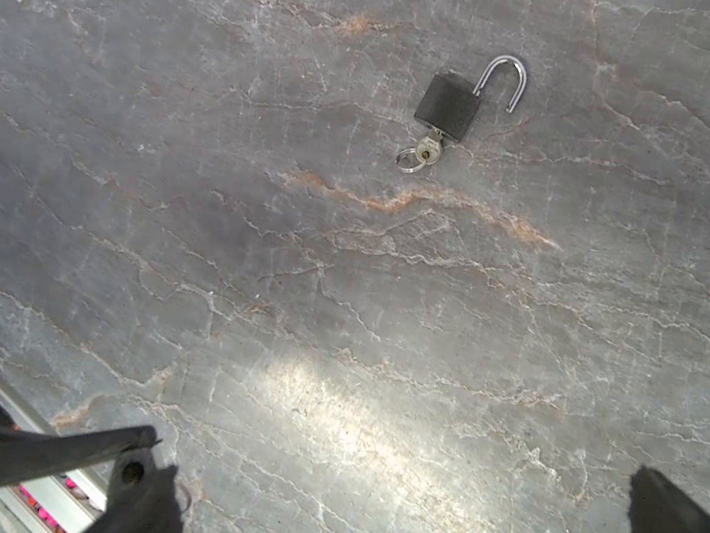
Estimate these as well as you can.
### Advance the TCP 540 mm along its approach direction: would it remain short of the padlock at column 447, row 108?
No.

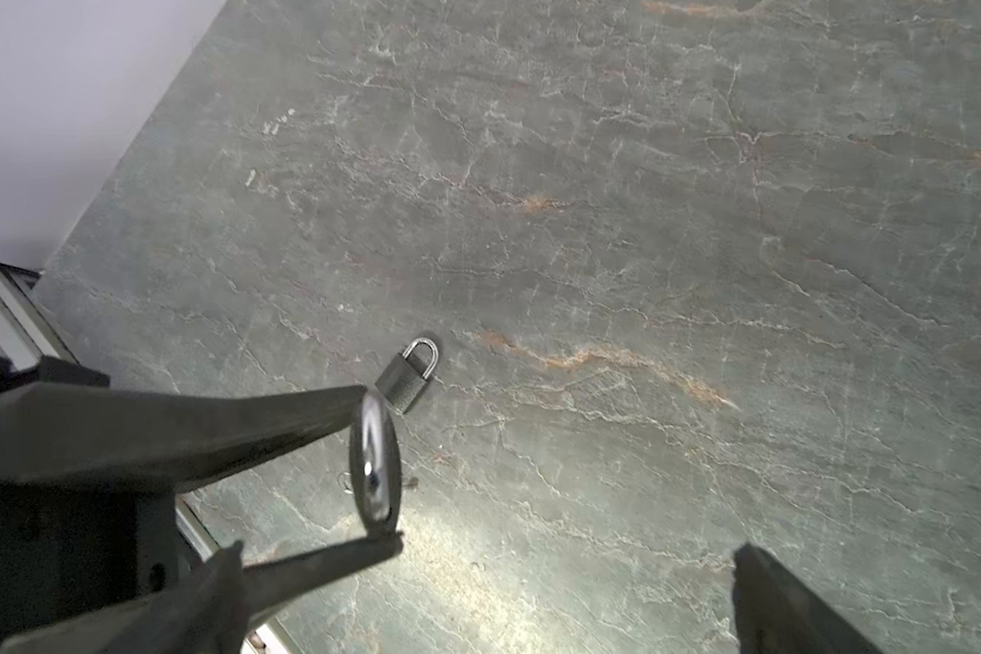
### Advance the TCP 150 mm along its approach direction: would it remain short of the padlock at column 403, row 381?
Yes.

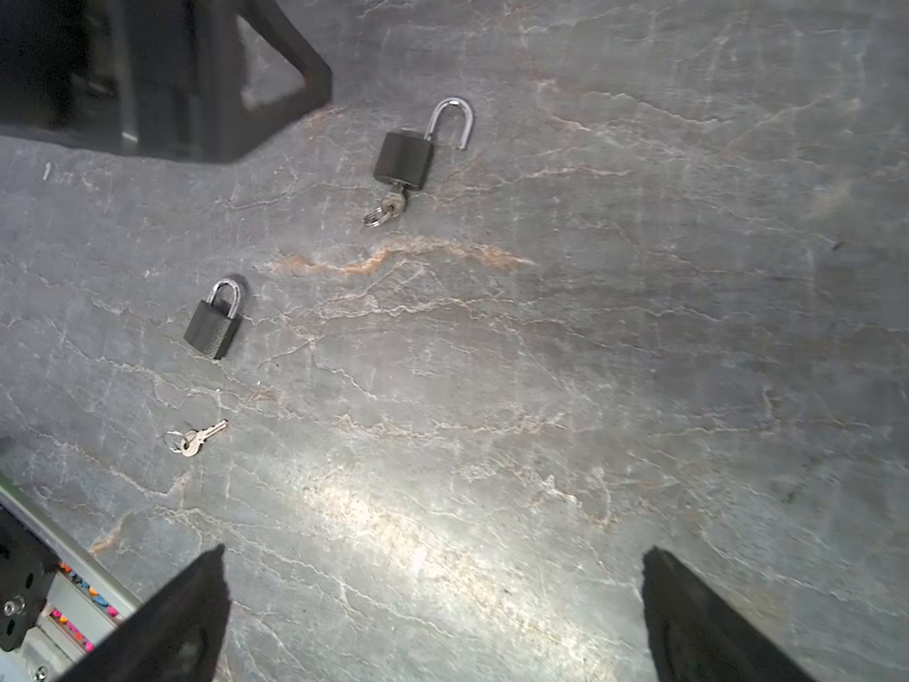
### Advance the TCP 400 mm along its approach direction: would it remain short of the padlock at column 213, row 324?
No.

